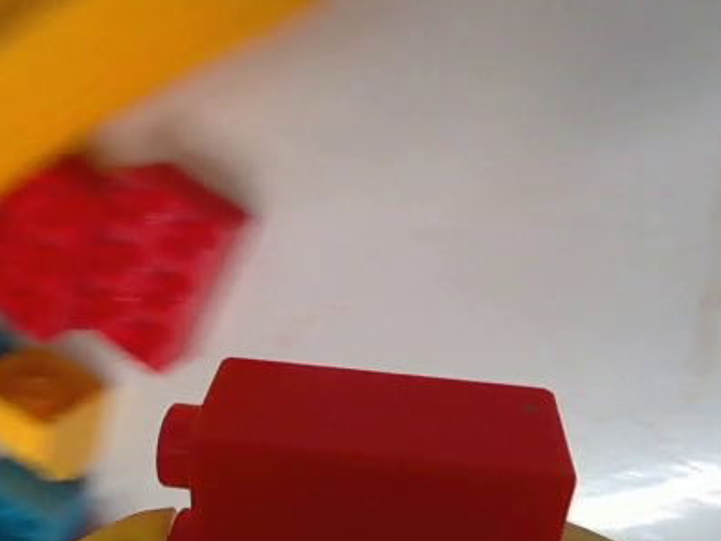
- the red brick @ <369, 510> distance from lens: 0.07 m
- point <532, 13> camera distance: 0.16 m
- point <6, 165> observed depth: 0.17 m
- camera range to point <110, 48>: 0.15 m
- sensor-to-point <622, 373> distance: 0.17 m
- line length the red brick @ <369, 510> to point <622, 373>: 0.12 m
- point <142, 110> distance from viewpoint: 0.19 m
